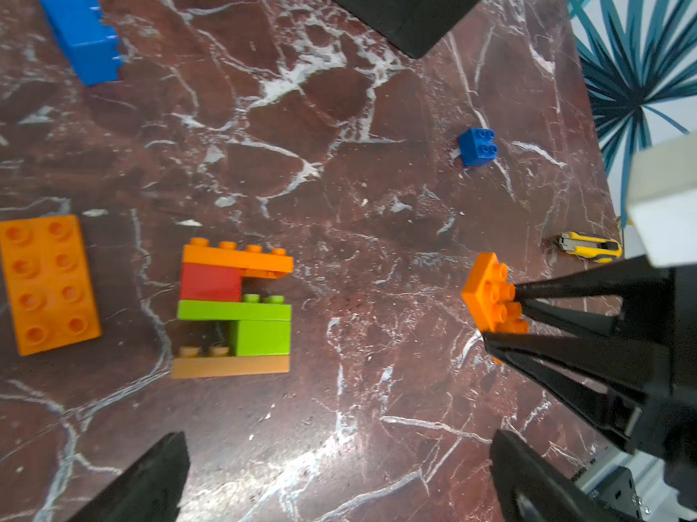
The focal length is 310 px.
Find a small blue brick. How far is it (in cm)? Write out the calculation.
Position in the image: (477, 145)
Opposite edges: (459, 150), (494, 143)
Span in the image = sqrt((494 - 459)^2 + (150 - 143)^2) = 36 px
Actual span: about 3.8 cm
Distance = focal length * actual span / span in the image = 310 * 3.8 / 36 = 32.7 cm
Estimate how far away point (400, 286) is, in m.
0.271
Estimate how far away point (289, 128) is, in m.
0.227
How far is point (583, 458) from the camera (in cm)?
40.3
